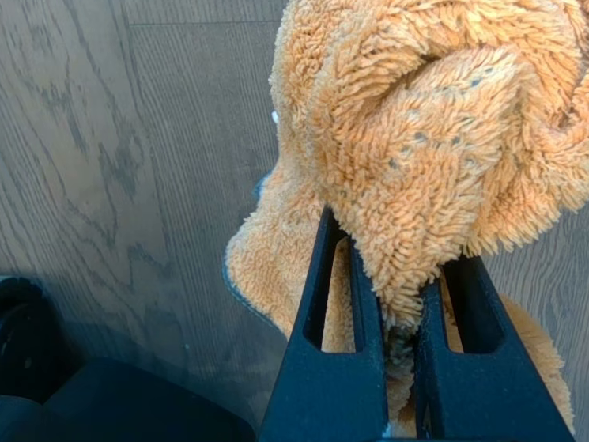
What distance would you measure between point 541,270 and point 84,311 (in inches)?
17.55

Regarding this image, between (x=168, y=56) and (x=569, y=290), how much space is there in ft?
1.349

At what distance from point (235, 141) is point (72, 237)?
0.607 feet

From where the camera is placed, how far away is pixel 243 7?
38.0 centimetres

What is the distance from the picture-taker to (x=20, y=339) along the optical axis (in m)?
0.476

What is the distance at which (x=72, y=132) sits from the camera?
1.450 feet

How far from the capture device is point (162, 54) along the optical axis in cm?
40.3

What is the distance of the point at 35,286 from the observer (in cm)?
50.2

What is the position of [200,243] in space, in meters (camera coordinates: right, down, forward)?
(-0.086, 0.019, 0.476)

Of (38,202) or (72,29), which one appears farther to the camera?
(38,202)

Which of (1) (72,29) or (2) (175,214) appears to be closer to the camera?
(1) (72,29)

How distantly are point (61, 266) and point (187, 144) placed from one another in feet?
0.608

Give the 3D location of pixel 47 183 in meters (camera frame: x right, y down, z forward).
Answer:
(-0.216, -0.034, 0.466)

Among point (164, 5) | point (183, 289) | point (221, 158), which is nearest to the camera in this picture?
point (164, 5)

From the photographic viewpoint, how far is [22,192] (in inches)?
18.65

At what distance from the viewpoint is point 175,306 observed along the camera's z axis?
0.512 meters

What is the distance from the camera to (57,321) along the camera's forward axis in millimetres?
537

